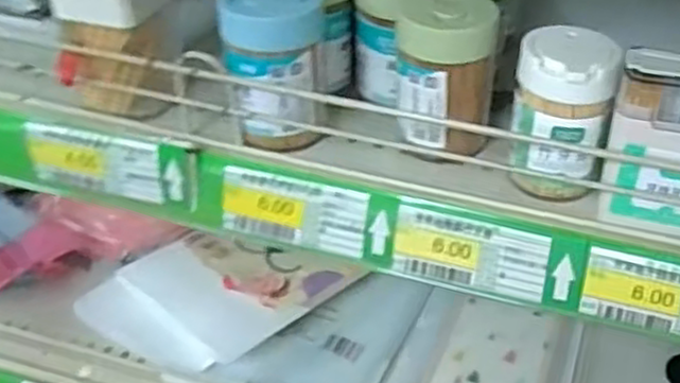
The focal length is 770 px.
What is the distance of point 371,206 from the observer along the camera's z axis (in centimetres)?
38.7

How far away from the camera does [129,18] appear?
0.405 meters

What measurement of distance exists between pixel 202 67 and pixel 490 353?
334mm

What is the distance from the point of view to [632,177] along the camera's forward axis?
1.108 ft

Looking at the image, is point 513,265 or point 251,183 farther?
point 251,183

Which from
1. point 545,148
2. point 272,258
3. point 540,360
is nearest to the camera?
point 545,148

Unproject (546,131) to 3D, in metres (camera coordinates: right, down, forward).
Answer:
(0.098, -0.028, 0.351)

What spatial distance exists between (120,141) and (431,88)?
16.7 centimetres

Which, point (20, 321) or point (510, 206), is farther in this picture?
point (20, 321)

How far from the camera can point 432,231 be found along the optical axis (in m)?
0.377

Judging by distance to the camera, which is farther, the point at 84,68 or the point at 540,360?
the point at 540,360

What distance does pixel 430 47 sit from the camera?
36.8cm

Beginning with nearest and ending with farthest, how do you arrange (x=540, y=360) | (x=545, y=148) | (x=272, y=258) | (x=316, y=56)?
1. (x=545, y=148)
2. (x=316, y=56)
3. (x=540, y=360)
4. (x=272, y=258)

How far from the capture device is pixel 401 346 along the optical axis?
61.6 cm

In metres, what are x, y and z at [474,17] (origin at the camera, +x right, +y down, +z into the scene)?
(0.067, -0.086, 0.372)

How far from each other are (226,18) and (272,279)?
291mm

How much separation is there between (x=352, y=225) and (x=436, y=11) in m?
0.115

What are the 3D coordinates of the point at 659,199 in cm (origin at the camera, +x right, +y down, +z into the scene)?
(14.8, 0.4, 33.9)

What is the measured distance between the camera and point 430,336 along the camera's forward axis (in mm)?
620

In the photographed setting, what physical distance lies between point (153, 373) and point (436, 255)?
32.1 centimetres

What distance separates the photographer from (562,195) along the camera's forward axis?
0.378 meters

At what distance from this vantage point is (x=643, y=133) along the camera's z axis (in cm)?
32.4

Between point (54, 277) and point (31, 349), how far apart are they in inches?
3.13
